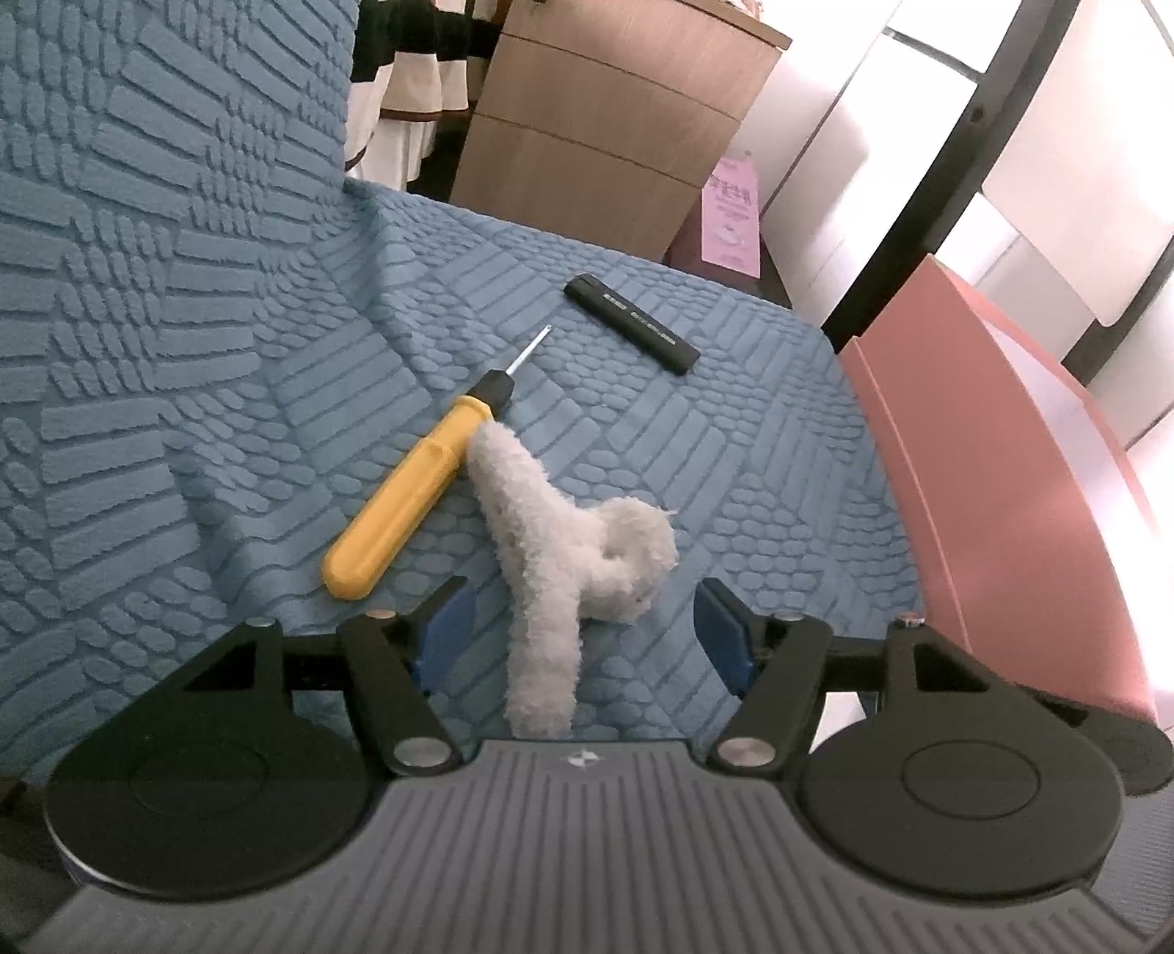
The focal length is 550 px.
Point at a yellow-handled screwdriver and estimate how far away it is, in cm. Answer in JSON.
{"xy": [376, 534], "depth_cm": 17.6}
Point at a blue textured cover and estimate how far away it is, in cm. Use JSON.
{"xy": [230, 336], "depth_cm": 19.8}
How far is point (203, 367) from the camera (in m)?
0.184
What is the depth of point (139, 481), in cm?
14.2
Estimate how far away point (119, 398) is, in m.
0.134
